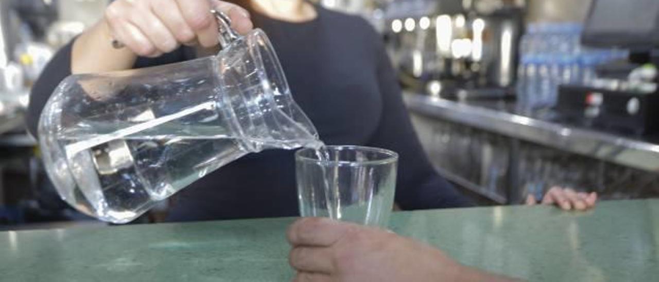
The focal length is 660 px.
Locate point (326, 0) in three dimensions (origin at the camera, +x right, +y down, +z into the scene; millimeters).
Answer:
(-23, -957, 4484)

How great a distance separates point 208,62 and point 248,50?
54mm

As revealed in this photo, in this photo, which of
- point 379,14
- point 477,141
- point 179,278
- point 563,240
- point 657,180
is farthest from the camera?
point 379,14

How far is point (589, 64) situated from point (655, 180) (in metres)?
0.79

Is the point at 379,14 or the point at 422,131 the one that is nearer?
the point at 422,131

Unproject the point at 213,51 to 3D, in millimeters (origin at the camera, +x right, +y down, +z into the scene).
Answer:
(-124, -96, 704)

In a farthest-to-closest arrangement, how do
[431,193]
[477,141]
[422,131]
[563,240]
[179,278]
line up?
[422,131], [477,141], [431,193], [563,240], [179,278]

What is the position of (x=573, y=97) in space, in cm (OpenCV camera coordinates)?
(71, -13, 190)

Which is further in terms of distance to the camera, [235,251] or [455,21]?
[455,21]

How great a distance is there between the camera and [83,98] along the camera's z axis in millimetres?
621

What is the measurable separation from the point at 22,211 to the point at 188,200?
4.79 feet

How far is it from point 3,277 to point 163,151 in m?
0.17

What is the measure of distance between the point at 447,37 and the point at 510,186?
4.19ft

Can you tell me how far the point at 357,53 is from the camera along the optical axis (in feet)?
3.59

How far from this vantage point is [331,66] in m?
1.05

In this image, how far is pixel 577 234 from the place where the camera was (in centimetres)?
66

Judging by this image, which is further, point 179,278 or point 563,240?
point 563,240

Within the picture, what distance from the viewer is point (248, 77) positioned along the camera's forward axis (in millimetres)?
596

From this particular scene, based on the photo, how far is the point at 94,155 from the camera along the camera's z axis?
62cm

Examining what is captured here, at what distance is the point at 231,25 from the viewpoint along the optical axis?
620 millimetres

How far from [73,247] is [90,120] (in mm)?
124

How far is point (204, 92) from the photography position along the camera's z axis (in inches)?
24.0

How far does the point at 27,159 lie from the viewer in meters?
2.70
